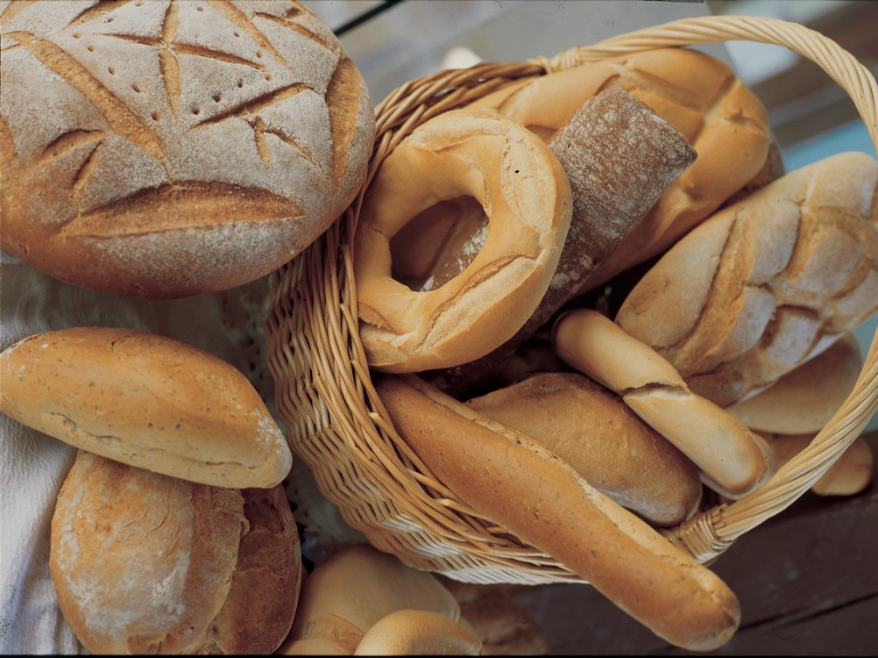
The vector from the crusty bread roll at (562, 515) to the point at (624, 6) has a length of 45.5 cm.
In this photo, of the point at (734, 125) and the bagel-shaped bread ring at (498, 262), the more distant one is the point at (734, 125).
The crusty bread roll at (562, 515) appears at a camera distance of 62.0 cm.
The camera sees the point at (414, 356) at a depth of 66.5 cm.
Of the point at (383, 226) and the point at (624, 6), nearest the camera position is the point at (383, 226).
